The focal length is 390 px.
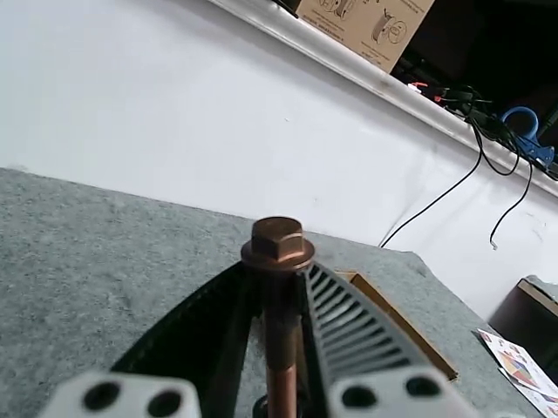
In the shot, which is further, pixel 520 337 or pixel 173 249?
pixel 520 337

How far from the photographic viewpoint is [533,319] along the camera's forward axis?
41.90 inches

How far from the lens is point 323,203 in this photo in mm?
670

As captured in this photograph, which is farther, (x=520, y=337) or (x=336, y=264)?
(x=520, y=337)

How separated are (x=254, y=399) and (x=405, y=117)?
52.5cm

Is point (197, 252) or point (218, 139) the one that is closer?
point (197, 252)

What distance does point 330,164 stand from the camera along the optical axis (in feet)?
2.088

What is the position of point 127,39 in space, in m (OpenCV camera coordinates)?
(-0.156, -0.176, 0.406)

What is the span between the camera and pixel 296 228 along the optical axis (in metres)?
0.130

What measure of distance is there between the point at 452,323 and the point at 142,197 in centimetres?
46.5

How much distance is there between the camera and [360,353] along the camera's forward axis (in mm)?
90

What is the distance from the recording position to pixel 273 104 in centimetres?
53.2

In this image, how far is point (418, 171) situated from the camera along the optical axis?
29.02 inches

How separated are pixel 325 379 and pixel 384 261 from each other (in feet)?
1.984

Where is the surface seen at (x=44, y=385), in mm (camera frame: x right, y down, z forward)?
(-133, 99, 221)

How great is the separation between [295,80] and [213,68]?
119 mm

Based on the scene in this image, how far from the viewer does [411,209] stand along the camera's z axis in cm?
78.6
